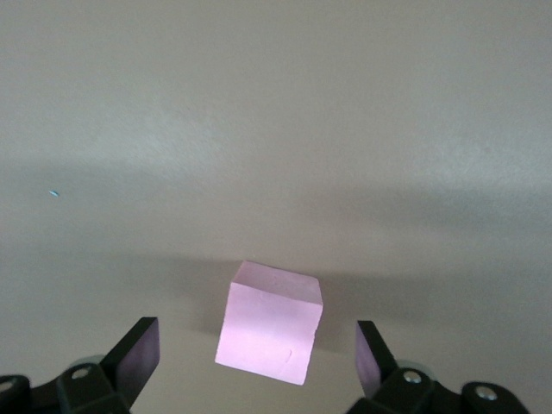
how far ahead along the gripper direction is the pink block
A: 3 cm
B: 6 cm
C: 2 cm
D: 12 cm
=> B
